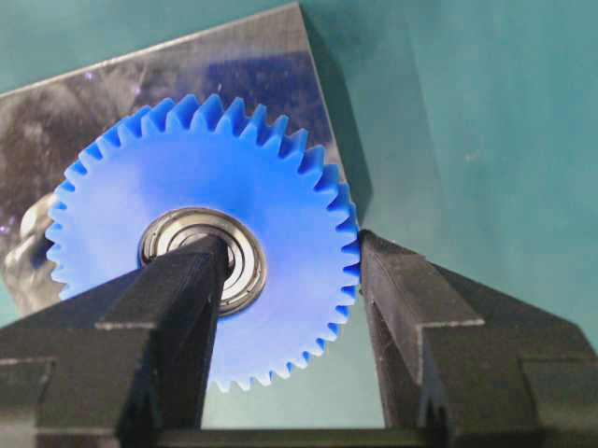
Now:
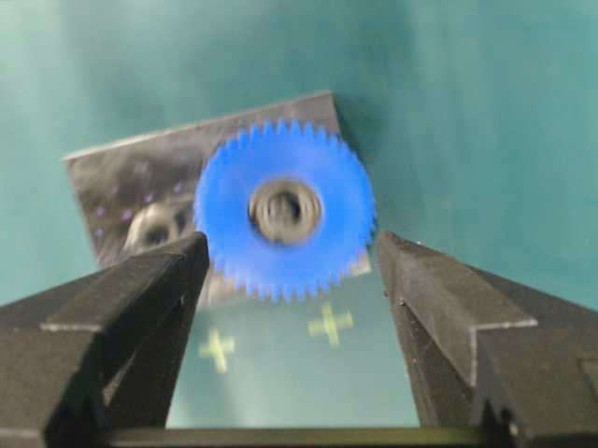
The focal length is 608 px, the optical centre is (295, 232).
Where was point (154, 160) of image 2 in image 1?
[49, 118]
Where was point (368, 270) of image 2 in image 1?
hidden
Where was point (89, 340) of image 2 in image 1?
on the gripper
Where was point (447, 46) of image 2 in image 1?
out of view
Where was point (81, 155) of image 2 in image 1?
out of view
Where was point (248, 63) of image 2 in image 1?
out of view
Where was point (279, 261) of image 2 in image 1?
hidden
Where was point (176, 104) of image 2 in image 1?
[75, 28]
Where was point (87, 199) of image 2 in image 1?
out of view
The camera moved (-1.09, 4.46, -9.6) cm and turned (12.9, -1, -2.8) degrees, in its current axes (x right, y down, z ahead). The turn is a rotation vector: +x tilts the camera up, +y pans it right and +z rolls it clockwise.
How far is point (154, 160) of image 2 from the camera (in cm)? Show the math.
In image 1: (49, 118)
Lens distortion: small
Without the rotation = (49, 118) rotated by (-12.9, 1, 2.8) degrees = (68, 245)
Disparity in x = 68 - 154 = -86 px
Pixels from centre = 68 - 295 = -227 px
Depth = (focal length × move right - pixels from centre × move ahead) / disparity = (608 × (-1.09) - (-227) × (-9.6)) / (-86) = (-662.72 - 2179.2) / (-86) = -2841.92 / (-86) = 33.0 cm
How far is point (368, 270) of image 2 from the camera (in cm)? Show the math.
In image 1: hidden, so can't triangulate
Depth ≈ 35.5 cm
